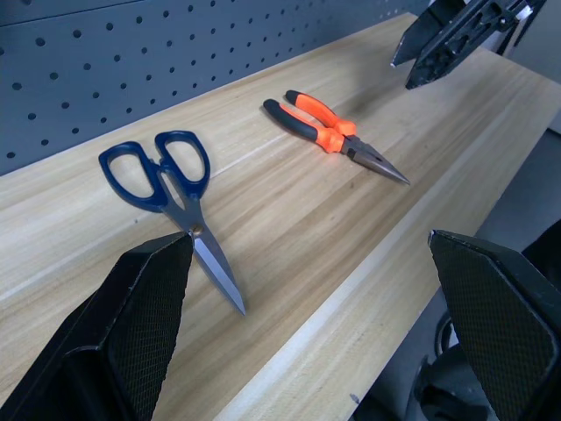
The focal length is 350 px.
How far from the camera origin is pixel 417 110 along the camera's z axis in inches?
15.61

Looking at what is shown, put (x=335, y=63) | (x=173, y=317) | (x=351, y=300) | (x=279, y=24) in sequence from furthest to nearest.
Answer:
(x=335, y=63) → (x=279, y=24) → (x=351, y=300) → (x=173, y=317)

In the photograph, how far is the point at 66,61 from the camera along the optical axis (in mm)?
244

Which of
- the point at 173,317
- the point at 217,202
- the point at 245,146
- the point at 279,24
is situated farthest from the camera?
the point at 279,24

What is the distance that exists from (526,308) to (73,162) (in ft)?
0.995

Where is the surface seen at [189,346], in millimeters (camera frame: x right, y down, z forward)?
(-52, 79, 202)

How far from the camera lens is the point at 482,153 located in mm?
365

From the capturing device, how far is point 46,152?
270 mm

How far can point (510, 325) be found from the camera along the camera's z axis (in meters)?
0.068

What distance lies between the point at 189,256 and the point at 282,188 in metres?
0.194

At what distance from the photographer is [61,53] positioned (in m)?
0.239

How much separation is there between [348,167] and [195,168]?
13.7cm

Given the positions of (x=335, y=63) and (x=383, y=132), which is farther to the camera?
(x=335, y=63)

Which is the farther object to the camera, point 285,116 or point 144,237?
point 285,116

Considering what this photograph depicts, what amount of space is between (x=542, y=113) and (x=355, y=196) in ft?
1.078

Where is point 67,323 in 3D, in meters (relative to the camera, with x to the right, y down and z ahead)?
(-0.039, 0.021, 0.063)

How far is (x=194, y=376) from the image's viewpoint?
0.193 m

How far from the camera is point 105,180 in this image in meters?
0.269

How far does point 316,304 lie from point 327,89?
0.874 ft

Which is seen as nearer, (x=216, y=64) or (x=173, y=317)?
(x=173, y=317)

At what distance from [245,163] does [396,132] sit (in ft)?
0.554

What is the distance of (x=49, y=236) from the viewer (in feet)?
0.758

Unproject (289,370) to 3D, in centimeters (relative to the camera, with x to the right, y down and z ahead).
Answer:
(0.6, 9.4, 20.3)
